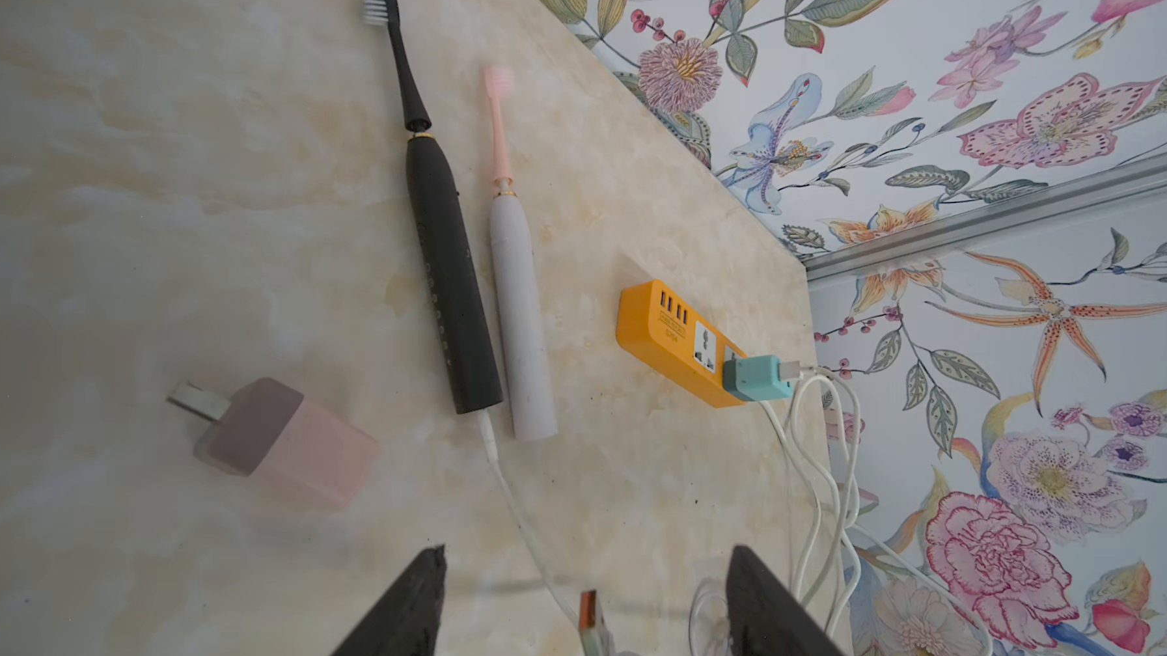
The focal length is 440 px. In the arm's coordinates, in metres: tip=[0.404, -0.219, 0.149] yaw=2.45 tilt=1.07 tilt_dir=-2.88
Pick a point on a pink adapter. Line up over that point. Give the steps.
Pink adapter: pixel (286, 440)
Spot straight below the gripper: (352, 530)
Error right in the image ≈ -0.039 m
Error up in the image ≈ 0.030 m
Image right, in the arm's axes = (cos(yaw), sin(yaw)) = (cos(2.45), sin(2.45)) = (-0.770, 0.638)
Image up, in the arm's axes = (-sin(yaw), cos(yaw)) = (-0.638, -0.770)
Move = error right × image right + error up × image up = -0.039 × (-0.770, 0.638) + 0.030 × (-0.638, -0.770) = (0.011, -0.048) m
Target = tip + move = (0.404, -0.219) + (0.011, -0.048) = (0.415, -0.267) m
Length of the move = √(0.011² + (-0.048)²) = 0.049 m
Lined up to begin with (within 0.02 m)? 0.049 ≥ 0.02, so no
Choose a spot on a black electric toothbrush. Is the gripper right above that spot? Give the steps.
Black electric toothbrush: pixel (442, 269)
Spot straight below the gripper: (352, 530)
Error right in the image ≈ 0.017 m
Error up in the image ≈ 0.113 m
Image right, in the arm's axes = (cos(yaw), sin(yaw)) = (cos(2.45), sin(2.45)) = (-0.770, 0.638)
Image up, in the arm's axes = (-sin(yaw), cos(yaw)) = (-0.638, -0.770)
Move = error right × image right + error up × image up = 0.017 × (-0.770, 0.638) + 0.113 × (-0.638, -0.770) = (-0.085, -0.076) m
Target = tip + move = (0.404, -0.219) + (-0.085, -0.076) = (0.319, -0.295) m
Length of the move = √((-0.085)² + (-0.076)²) = 0.114 m
Lined up (within 0.02 m)? 0.114 ≥ 0.02, so no
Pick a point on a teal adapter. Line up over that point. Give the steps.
Teal adapter: pixel (756, 378)
Spot straight below the gripper: (352, 530)
Error right in the image ≈ 0.272 m
Error up in the image ≈ 0.093 m
Image right, in the arm's axes = (cos(yaw), sin(yaw)) = (cos(2.45), sin(2.45)) = (-0.770, 0.638)
Image up, in the arm's axes = (-sin(yaw), cos(yaw)) = (-0.638, -0.770)
Move = error right × image right + error up × image up = 0.272 × (-0.770, 0.638) + 0.093 × (-0.638, -0.770) = (-0.269, 0.102) m
Target = tip + move = (0.404, -0.219) + (-0.269, 0.102) = (0.135, -0.117) m
Length of the move = √((-0.269)² + 0.102²) = 0.288 m
Lined up to begin with (within 0.02 m)? 0.288 ≥ 0.02, so no
